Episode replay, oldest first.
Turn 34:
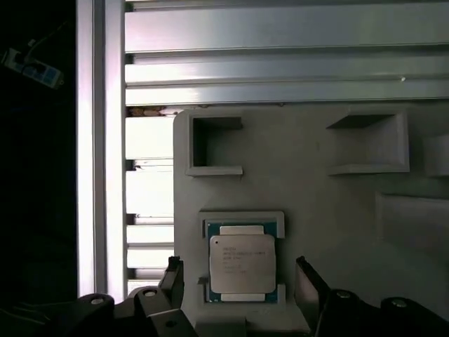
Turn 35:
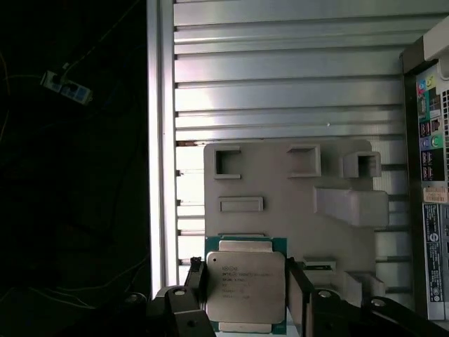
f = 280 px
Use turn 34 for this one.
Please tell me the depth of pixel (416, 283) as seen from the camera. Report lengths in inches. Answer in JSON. {"result_in": 7.5}
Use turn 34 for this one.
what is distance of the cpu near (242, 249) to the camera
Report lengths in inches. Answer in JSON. {"result_in": 7.1}
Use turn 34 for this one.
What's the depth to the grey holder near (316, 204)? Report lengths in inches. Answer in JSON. {"result_in": 7.6}
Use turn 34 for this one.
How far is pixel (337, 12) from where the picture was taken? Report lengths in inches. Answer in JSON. {"result_in": 8.0}
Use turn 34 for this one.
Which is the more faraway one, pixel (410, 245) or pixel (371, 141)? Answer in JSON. {"result": "pixel (371, 141)"}
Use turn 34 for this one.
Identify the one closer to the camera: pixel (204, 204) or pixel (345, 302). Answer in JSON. {"result": "pixel (345, 302)"}
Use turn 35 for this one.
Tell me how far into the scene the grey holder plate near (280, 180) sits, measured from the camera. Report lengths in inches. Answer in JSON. {"result_in": 14.1}
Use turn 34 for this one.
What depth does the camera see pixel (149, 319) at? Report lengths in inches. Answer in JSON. {"result_in": 3.2}
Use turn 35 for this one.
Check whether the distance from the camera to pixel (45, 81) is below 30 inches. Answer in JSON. {"result": false}
